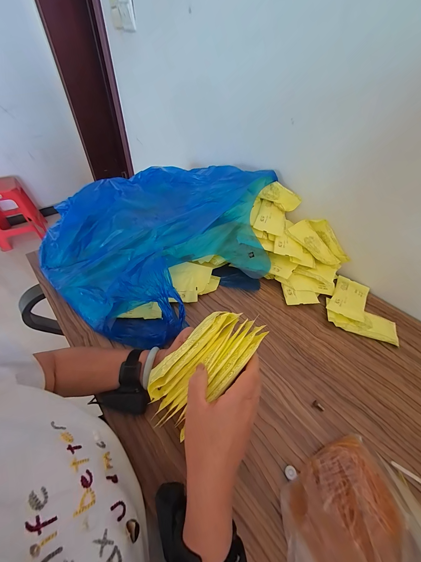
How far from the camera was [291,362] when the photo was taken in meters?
0.47

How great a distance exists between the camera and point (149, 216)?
24.70 inches

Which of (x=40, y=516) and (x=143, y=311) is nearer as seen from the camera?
(x=40, y=516)

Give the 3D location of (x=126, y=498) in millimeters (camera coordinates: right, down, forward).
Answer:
(-105, 272, 268)

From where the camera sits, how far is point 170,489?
26.0 centimetres

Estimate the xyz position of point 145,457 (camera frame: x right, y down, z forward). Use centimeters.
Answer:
(-10.8, 29.2, 35.4)

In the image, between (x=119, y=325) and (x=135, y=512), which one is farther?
(x=119, y=325)

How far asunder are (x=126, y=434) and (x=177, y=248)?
1.337 ft

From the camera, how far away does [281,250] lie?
1.978 ft

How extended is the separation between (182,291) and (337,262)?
47.1 centimetres

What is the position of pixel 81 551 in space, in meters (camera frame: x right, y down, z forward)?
(-0.123, 0.258, 0.204)

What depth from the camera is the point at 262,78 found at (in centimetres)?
110.8

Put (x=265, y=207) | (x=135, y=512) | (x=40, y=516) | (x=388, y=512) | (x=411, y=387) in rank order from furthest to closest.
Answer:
(x=265, y=207) → (x=411, y=387) → (x=388, y=512) → (x=135, y=512) → (x=40, y=516)

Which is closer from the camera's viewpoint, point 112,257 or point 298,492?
point 298,492

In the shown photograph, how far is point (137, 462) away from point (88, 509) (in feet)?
0.43

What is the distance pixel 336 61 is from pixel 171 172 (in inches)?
24.93

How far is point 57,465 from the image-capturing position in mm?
227

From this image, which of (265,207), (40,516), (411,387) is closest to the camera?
(40,516)

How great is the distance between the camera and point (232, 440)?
0.23 meters

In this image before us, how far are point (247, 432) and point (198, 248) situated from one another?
430 millimetres

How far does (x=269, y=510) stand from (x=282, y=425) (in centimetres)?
11.2

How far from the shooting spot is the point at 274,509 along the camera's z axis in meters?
0.31

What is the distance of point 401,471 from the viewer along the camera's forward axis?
345 mm
